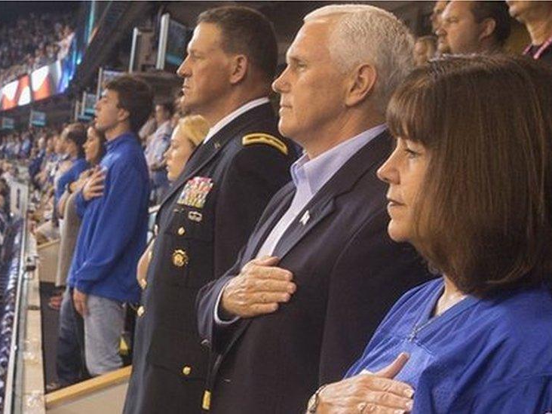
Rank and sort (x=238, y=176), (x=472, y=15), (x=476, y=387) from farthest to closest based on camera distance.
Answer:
(x=472, y=15) → (x=238, y=176) → (x=476, y=387)

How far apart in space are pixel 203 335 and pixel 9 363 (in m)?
1.81

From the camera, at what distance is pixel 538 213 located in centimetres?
84

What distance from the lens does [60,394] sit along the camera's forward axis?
107 inches

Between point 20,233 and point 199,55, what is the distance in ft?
23.0

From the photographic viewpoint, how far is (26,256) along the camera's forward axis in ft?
19.9

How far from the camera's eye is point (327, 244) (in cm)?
132

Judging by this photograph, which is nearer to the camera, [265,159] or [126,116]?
[265,159]

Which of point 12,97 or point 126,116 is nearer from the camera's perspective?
point 126,116

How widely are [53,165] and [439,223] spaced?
28.5ft

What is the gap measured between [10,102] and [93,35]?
7.47 metres

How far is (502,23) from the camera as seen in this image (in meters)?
2.34

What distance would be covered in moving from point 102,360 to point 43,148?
1014 centimetres

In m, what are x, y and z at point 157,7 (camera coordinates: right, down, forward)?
(-0.95, -1.60, 7.75)

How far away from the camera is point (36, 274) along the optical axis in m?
5.37

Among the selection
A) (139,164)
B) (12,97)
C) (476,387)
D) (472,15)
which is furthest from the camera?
(12,97)

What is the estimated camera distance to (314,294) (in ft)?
4.31

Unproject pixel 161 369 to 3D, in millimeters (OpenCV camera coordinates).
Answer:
(-218, 309, 1827)

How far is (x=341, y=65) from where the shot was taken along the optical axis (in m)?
1.44

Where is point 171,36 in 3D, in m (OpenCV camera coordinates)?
(-0.68, -1.11, 6.30)

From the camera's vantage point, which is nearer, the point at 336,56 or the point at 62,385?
the point at 336,56

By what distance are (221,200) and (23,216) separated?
28.3 ft

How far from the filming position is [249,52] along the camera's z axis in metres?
1.98
